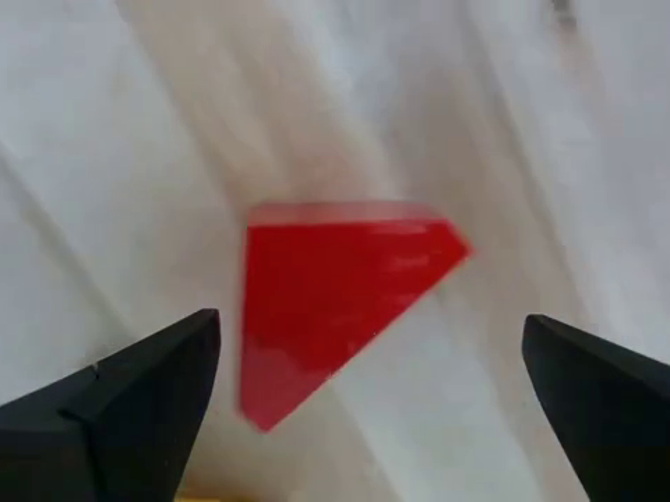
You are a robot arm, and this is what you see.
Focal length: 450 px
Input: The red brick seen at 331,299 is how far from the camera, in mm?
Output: 104 mm
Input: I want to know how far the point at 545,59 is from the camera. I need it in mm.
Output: 122 mm
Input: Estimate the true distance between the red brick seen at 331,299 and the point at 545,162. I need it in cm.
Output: 7.5 cm
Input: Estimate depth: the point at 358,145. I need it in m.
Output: 0.122 m
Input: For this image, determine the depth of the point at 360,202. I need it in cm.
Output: 12.6 cm
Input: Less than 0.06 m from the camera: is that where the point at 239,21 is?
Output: no
